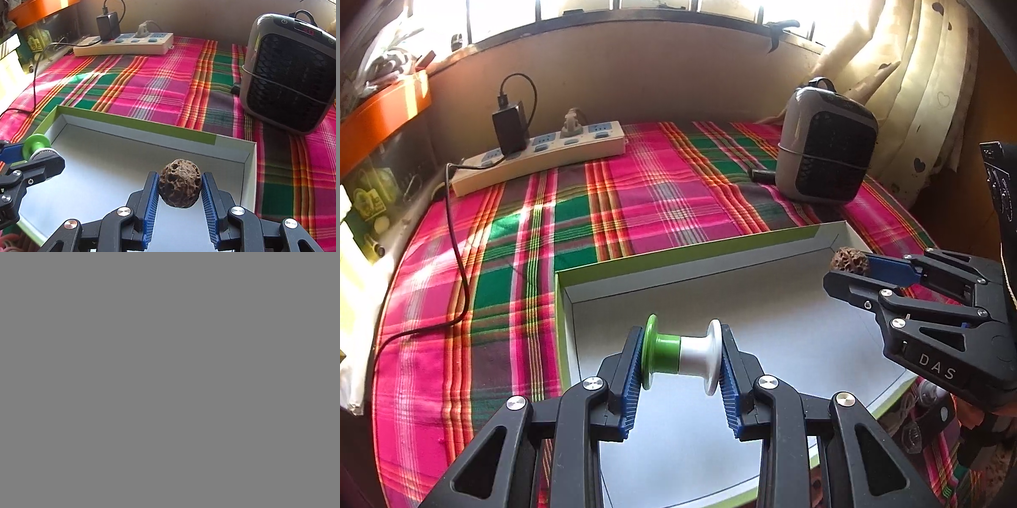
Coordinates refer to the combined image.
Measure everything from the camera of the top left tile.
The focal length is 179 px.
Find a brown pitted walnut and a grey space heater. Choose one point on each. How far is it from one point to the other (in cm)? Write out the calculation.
Brown pitted walnut: pixel (179, 187), depth: about 10.3 cm
Grey space heater: pixel (292, 77), depth: about 15.1 cm
Offset in the image plane: about 14.8 cm
Depth offset = 15.1 - 10.3 = 4.8 cm
Total distance = sqrt(offset in the image plane^2 + depth offset^2) = sqrt(14.8^2 + 4.8^2) = 15.6 cm
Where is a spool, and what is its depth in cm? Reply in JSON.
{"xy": [35, 147], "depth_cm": 12.7}
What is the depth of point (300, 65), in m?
0.139
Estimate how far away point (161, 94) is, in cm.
25.5
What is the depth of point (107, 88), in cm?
27.1
